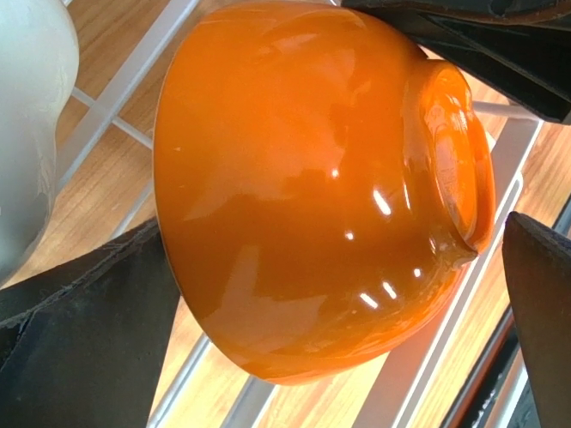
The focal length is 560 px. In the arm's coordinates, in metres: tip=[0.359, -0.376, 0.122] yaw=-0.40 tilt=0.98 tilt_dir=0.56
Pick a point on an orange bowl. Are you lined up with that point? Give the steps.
Orange bowl: at (323, 169)
Spot straight below the gripper: (345, 227)
Gap right in the image ≈ -0.021 m
Gap up in the image ≈ 0.021 m
Image right, in the arm's axes = (cos(yaw), sin(yaw)) = (cos(-0.40), sin(-0.40)) = (0.921, -0.389)
Image up, in the arm's axes = (-sin(yaw), cos(yaw)) = (0.389, 0.921)
Move = gap right * image right + gap up * image up = -0.021 * (0.921, -0.389) + 0.021 * (0.389, 0.921) = (-0.011, 0.028) m
New position = tip + move = (0.359, -0.376) + (-0.011, 0.028) = (0.348, -0.348) m
Distance to move = sqrt((-0.011)^2 + 0.028^2) = 0.030 m
Lined up (within 0.02 m)? 0.030 >= 0.02, so no
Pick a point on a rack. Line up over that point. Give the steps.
Rack: at (384, 422)
Spot straight below the gripper: (345, 227)
Gap right in the image ≈ 0.024 m
Gap up in the image ≈ -0.070 m
Image right, in the arm's axes = (cos(yaw), sin(yaw)) = (cos(-0.40), sin(-0.40)) = (0.921, -0.389)
Image up, in the arm's axes = (-sin(yaw), cos(yaw)) = (0.389, 0.921)
Move = gap right * image right + gap up * image up = 0.024 * (0.921, -0.389) + (-0.070) * (0.389, 0.921) = (-0.005, -0.074) m
New position = tip + move = (0.359, -0.376) + (-0.005, -0.074) = (0.354, -0.450) m
Distance to move = sqrt((-0.005)^2 + (-0.074)^2) = 0.074 m
Lined up to begin with (within 0.02 m)? 0.074 >= 0.02, so no
